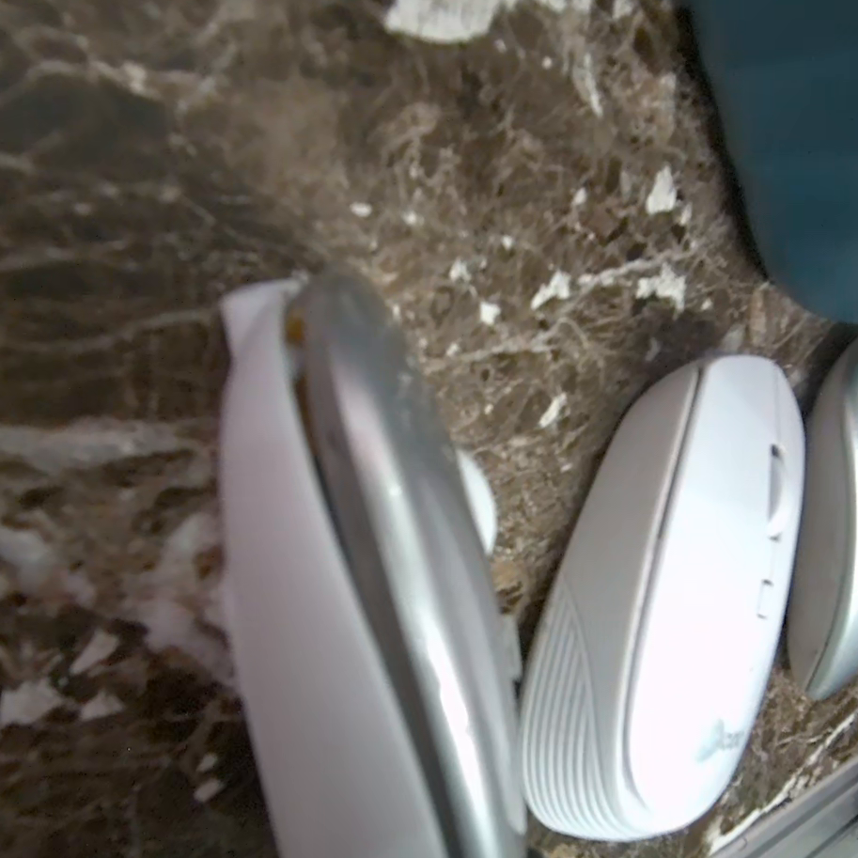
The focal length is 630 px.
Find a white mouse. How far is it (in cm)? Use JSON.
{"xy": [653, 654], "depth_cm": 11.0}
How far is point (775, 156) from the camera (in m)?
0.109
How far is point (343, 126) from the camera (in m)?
0.079
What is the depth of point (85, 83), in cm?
6.3
